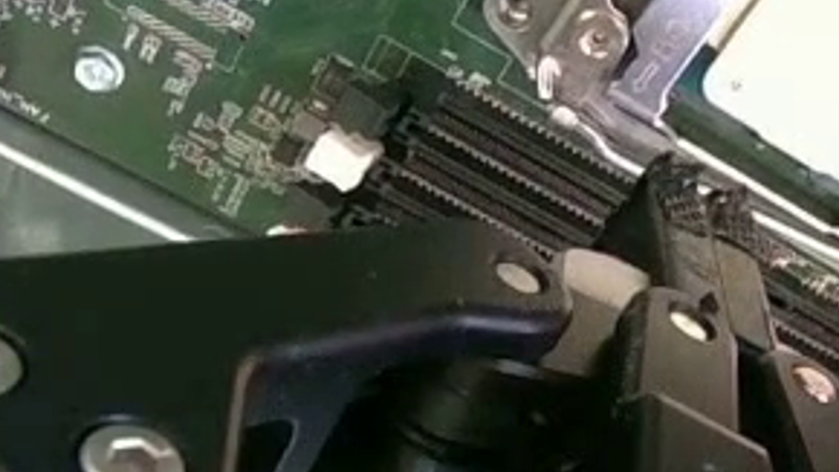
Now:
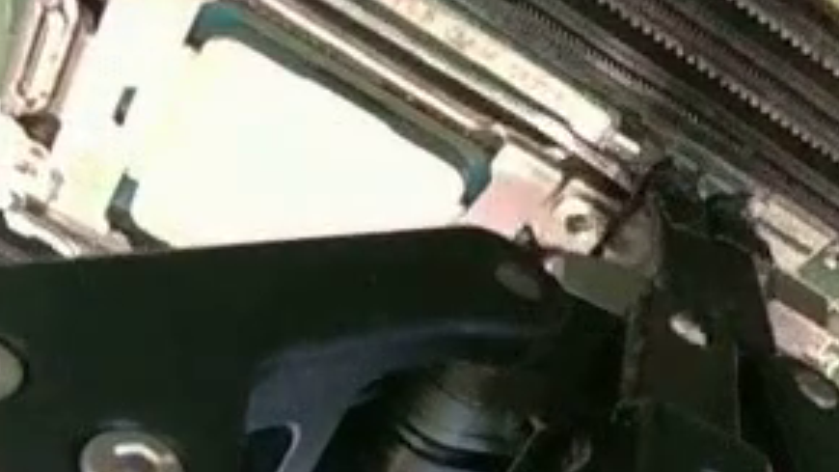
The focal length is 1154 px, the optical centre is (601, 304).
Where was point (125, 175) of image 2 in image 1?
[706, 43]
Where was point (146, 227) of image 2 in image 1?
[716, 102]
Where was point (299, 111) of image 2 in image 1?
out of view
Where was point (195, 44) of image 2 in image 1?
out of view
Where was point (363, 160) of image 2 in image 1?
out of view
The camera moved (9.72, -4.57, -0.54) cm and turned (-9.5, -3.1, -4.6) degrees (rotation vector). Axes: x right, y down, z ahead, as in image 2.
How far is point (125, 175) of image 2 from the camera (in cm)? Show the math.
Match in image 1: (706, 43)
Lens distortion: small
With the camera's turn undone = (706, 43) rotated by (9.5, 3.1, 4.6) degrees = (807, -158)
Disparity in x = 807 - 125 = 682 px
Pixels from centre = 807 - 601 = 206 px
Depth = (focal length × move right - pixels from centre × move ahead) / disparity = (1154 × 9.72 - 206 × (-0.54)) / 682 = (11216.88 - (-111.24)) / 682 = 11328.12 / 682 = 16.6 cm
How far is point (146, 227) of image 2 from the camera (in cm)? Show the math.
Match in image 1: (716, 102)
Lens distortion: small
With the camera's turn undone = (716, 102) rotated by (9.5, 3.1, 4.6) degrees = (811, -92)
Disparity in x = 811 - 146 = 665 px
Pixels from centre = 811 - 601 = 210 px
Depth = (focal length × move right - pixels from centre × move ahead) / disparity = (1154 × 9.72 - 210 × (-0.54)) / 665 = (11216.88 - (-113.4)) / 665 = 11330.28 / 665 = 17.0 cm
